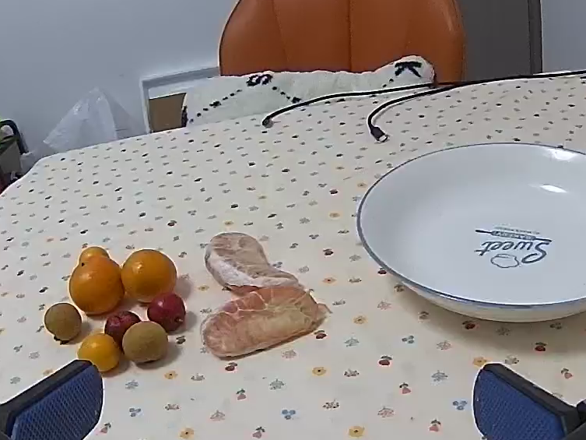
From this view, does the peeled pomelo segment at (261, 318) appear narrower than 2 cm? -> No.
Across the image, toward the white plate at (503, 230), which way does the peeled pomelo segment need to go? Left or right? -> Right.
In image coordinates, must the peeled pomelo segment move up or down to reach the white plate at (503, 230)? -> Up.
